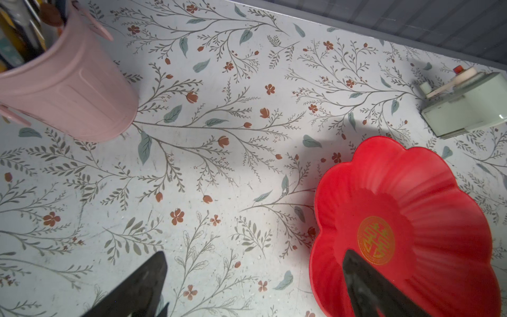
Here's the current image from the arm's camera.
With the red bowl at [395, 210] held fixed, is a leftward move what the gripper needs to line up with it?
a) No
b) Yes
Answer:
a) No
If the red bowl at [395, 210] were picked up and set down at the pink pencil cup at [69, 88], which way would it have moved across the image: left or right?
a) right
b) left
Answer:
b) left
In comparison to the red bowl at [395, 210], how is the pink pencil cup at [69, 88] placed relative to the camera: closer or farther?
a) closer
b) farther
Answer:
a) closer
